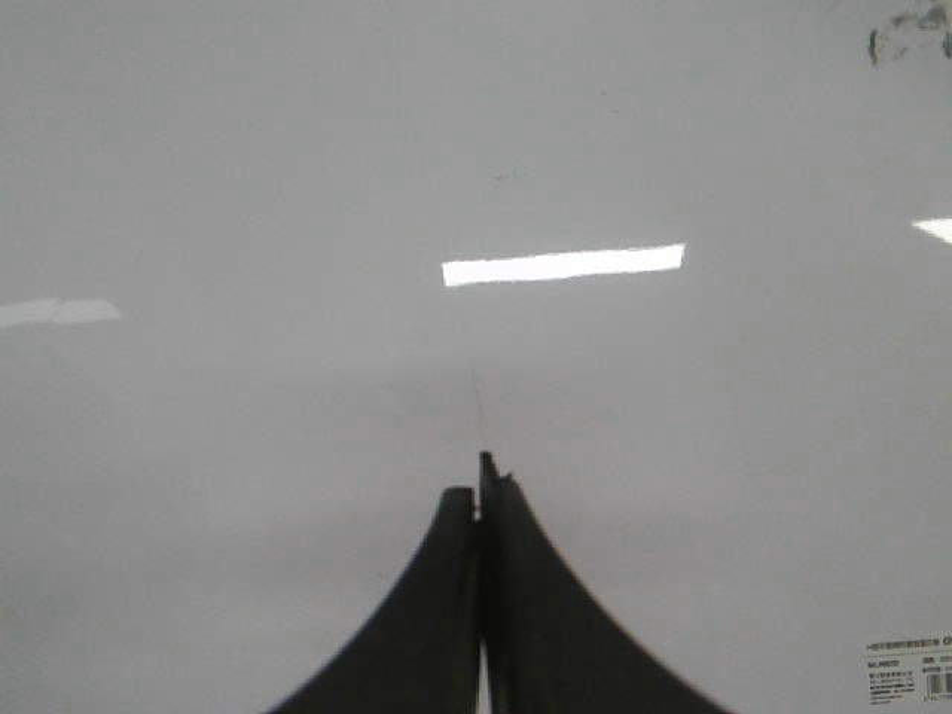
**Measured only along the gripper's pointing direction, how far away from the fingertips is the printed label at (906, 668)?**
About 0.131 meters

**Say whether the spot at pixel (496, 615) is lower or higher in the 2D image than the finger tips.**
Lower

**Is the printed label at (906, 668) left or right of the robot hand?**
Right

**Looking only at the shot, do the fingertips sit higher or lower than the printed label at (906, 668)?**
Higher

